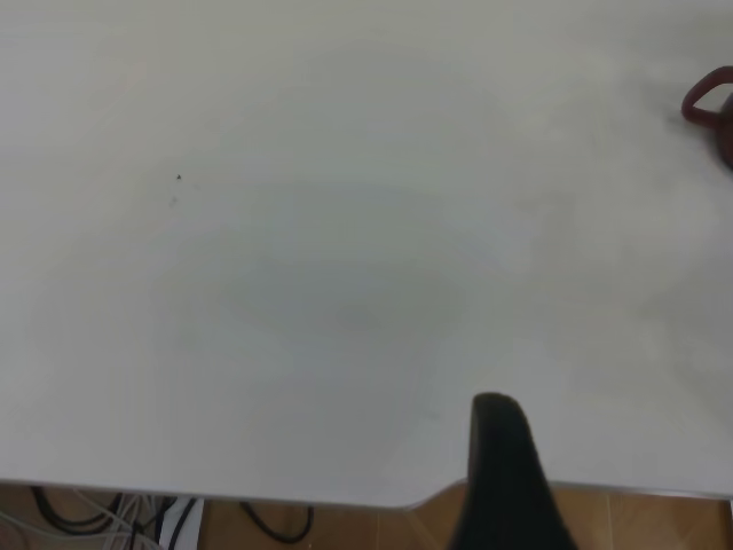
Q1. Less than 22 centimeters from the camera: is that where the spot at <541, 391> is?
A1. no

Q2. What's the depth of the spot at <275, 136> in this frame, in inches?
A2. 21.3 inches

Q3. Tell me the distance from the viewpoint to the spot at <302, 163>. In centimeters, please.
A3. 53.4 centimeters

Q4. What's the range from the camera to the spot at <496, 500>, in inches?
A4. 3.7 inches

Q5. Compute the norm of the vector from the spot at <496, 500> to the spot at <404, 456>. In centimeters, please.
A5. 37.0 centimeters

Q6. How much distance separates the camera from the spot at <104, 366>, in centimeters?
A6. 46.2 centimeters

